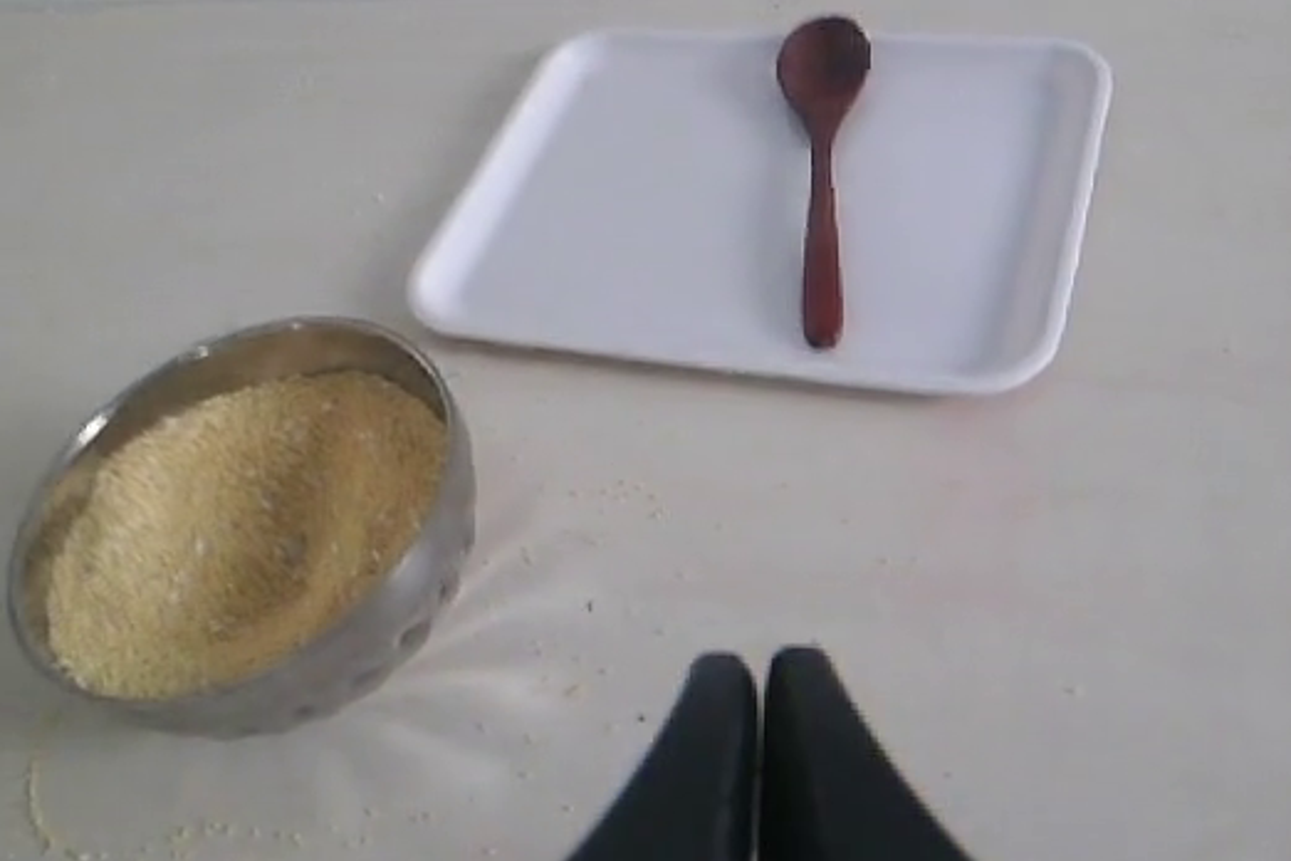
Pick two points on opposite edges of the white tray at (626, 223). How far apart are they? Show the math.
Physical span ≈ 26.0 cm
Edges: (462, 197), (1084, 220)
Span in the image = √((1084 - 462)² + (220 - 197)²) = 622 px
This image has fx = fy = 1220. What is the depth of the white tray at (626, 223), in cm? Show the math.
Distance = focal length × physical span / span in the image = 1220 × 26.0 / 622 = 51.0 cm
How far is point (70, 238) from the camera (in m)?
0.577
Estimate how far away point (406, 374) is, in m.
0.407
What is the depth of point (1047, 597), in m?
0.373
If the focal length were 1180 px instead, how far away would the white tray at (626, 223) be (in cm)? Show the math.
Distance = focal length × physical span / span in the image = 1180 × 26.0 / 622 = 49.3 cm
